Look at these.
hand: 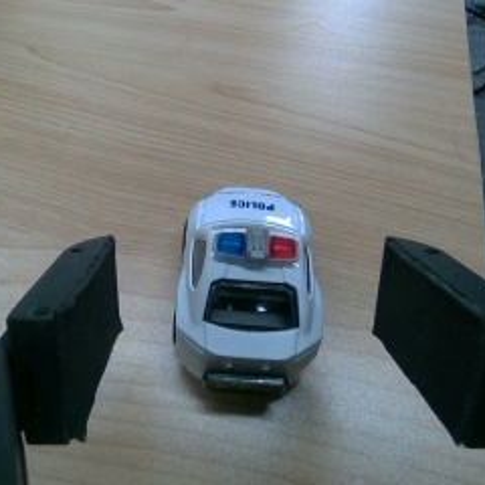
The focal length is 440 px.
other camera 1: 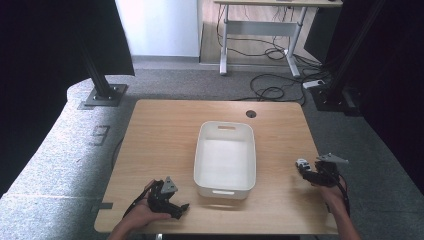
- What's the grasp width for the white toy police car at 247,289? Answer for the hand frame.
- 3.8 centimeters
